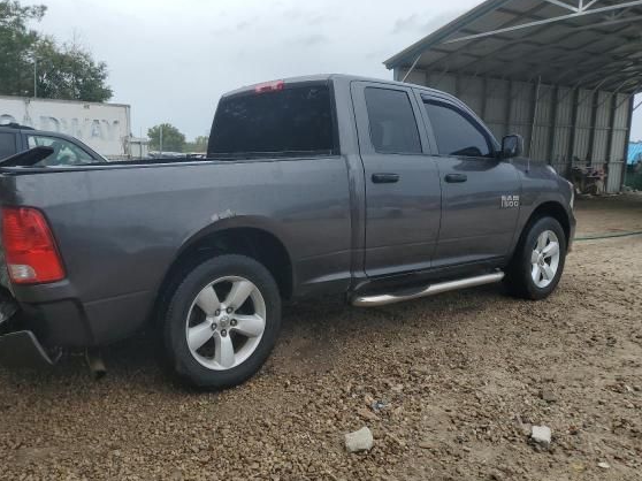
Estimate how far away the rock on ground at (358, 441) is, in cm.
266.8
